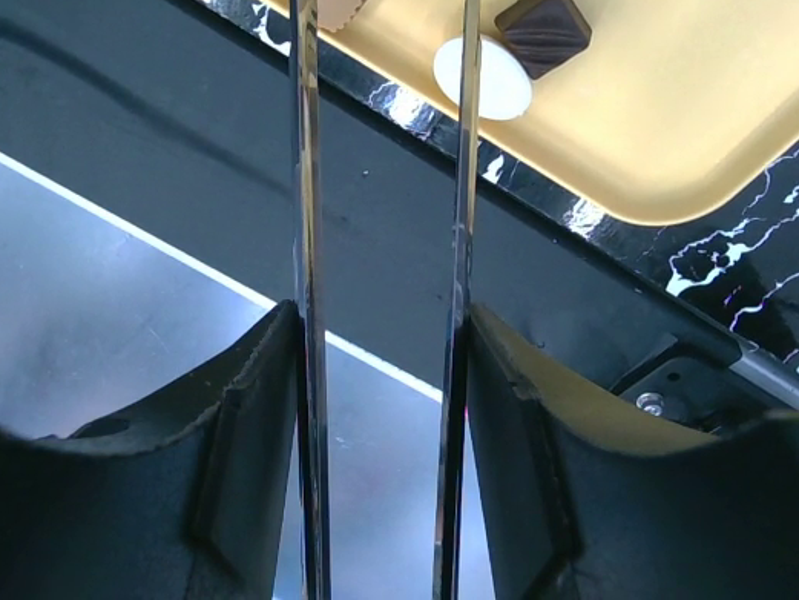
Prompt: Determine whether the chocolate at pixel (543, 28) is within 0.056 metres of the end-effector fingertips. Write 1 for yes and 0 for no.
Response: 0

